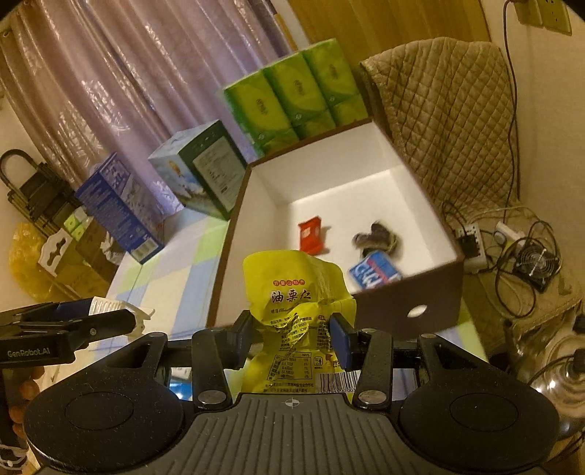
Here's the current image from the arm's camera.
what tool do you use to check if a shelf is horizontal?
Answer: A spirit level
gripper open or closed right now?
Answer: Closed on a yellow pouch
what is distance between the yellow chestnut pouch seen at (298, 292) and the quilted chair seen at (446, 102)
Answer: 65.3 cm
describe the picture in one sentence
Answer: A black gripper holds a yellow pouch in front of an open box with a few small items in it, on a table with other packages and a quilted chair nearby.
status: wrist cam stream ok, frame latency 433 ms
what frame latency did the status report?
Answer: 433 ms
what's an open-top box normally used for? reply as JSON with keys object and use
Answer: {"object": "open-top box", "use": "holding and storing items"}
